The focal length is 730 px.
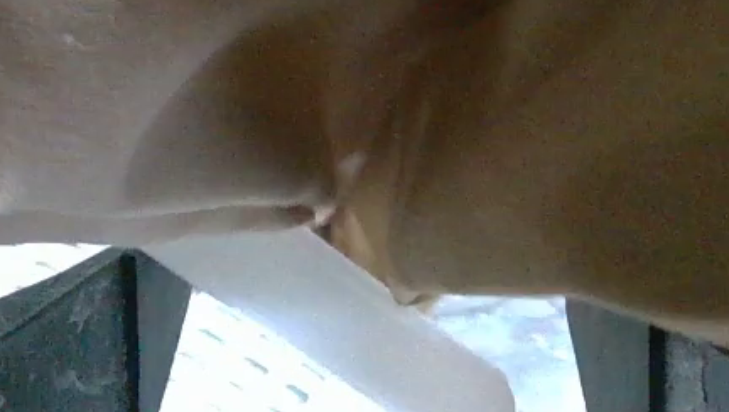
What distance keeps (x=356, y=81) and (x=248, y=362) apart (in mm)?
150

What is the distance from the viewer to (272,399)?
23.5cm

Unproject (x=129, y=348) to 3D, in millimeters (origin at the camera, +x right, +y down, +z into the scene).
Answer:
(-38, 23, 122)

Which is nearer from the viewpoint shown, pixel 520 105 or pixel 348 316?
pixel 520 105

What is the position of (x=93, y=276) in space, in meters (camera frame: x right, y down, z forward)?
(-0.041, 0.010, 0.114)

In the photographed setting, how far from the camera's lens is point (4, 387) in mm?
86

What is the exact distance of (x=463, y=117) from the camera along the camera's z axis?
0.297 ft

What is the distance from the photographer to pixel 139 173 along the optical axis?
9.1cm

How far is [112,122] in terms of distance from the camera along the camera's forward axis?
8.8 centimetres

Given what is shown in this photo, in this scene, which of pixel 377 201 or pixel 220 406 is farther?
pixel 220 406

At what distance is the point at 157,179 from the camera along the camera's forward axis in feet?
0.302

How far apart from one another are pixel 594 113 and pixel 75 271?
8.5 cm

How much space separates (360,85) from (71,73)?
3.6 centimetres

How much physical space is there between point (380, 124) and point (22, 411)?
0.187 ft

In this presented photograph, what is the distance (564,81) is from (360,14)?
3.0 centimetres

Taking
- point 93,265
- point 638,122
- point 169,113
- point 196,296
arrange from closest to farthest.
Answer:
1. point 638,122
2. point 169,113
3. point 93,265
4. point 196,296

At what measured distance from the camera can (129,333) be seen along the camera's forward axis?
12.2cm

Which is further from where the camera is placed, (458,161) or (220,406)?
(220,406)

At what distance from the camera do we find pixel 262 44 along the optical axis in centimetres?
9.0

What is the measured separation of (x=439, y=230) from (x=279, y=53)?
1.19 inches

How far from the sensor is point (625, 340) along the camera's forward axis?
0.349ft

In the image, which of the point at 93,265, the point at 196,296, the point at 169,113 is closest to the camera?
the point at 169,113

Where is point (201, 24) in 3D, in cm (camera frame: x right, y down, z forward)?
(-1.9, -2.1, 8.6)
